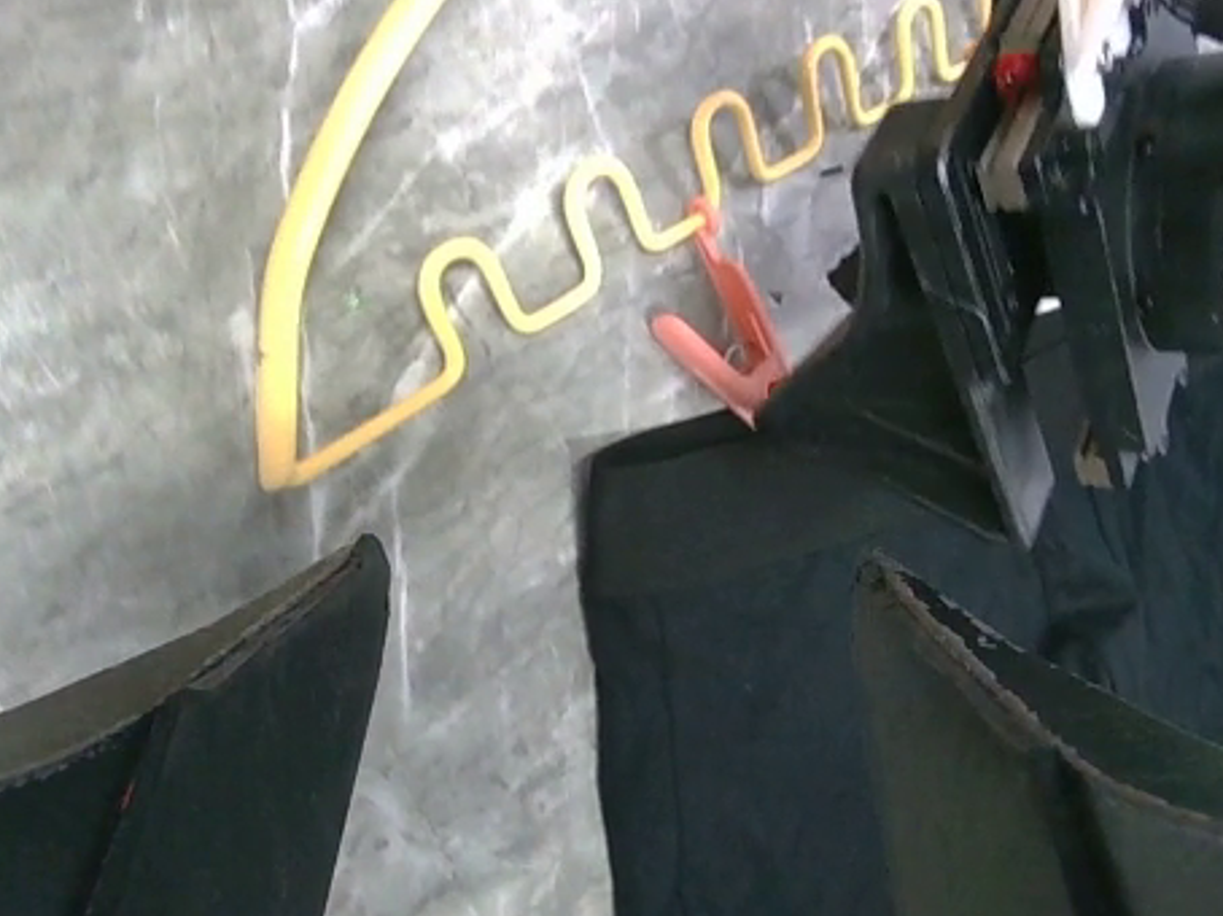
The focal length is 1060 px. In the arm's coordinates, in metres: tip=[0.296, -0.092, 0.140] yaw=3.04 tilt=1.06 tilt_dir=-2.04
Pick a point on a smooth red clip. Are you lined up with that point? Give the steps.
Smooth red clip: pixel (744, 375)
Spot straight below the gripper: (352, 548)
Gap right in the picture ≈ 0.112 m
Gap up in the picture ≈ 0.051 m
Picture right, in the arm's axes = (cos(yaw), sin(yaw)) = (cos(3.04), sin(3.04)) = (-0.995, 0.101)
Picture up, in the arm's axes = (-sin(yaw), cos(yaw)) = (-0.101, -0.995)
Move = gap right × picture right + gap up × picture up = 0.112 × (-0.995, 0.101) + 0.051 × (-0.101, -0.995) = (-0.117, -0.039) m
Target = tip + move = (0.296, -0.092) + (-0.117, -0.039) = (0.179, -0.131) m
Distance to move = √((-0.117)² + (-0.039)²) = 0.123 m
Lined up (within 0.02 m)? 0.123 ≥ 0.02, so no
